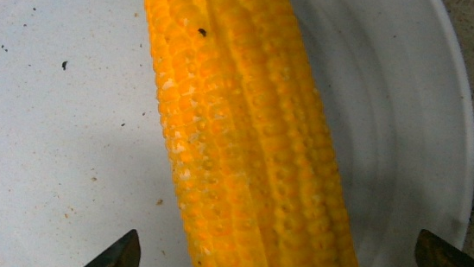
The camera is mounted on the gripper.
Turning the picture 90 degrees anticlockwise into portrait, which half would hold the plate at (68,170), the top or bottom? Bottom.
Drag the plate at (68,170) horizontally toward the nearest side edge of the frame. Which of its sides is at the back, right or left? Right.
